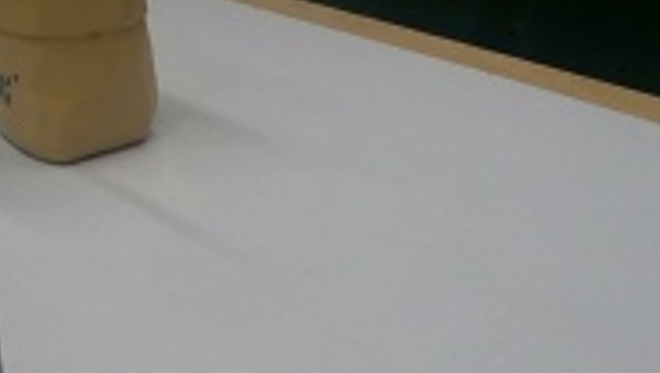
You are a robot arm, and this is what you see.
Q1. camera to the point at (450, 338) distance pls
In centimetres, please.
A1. The distance from the camera to the point at (450, 338) is 25 centimetres.

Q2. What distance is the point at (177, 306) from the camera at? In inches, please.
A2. The range from the camera to the point at (177, 306) is 10 inches.

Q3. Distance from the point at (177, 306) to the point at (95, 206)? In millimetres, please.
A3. The distance from the point at (95, 206) to the point at (177, 306) is 76 millimetres.

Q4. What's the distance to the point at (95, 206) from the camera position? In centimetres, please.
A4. Seen from the camera, the point at (95, 206) lies at a depth of 31 centimetres.

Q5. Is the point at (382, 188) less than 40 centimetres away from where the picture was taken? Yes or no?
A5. Yes

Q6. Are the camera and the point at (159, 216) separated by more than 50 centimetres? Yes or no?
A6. No

